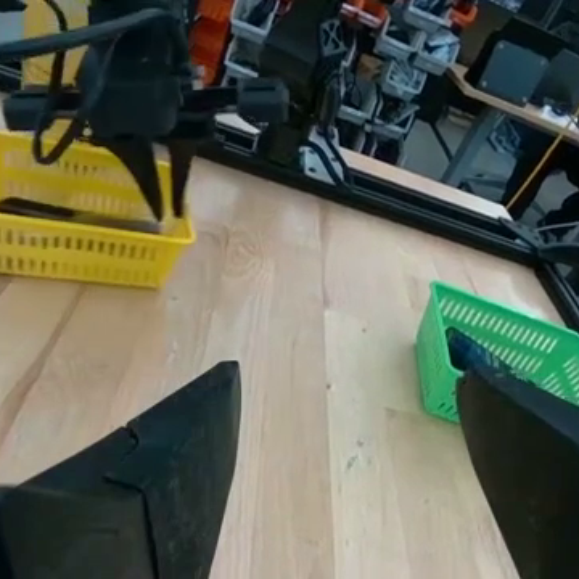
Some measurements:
<question>For alignment with the yellow basket @ 24,246, would you move the gripper left or right?</question>
<answer>left</answer>
<question>Along the approach axis only, how far from the fingertips to the yellow basket @ 24,246? Use mm. A rough figure will do. Leave out the unit.</question>
<answer>236</answer>
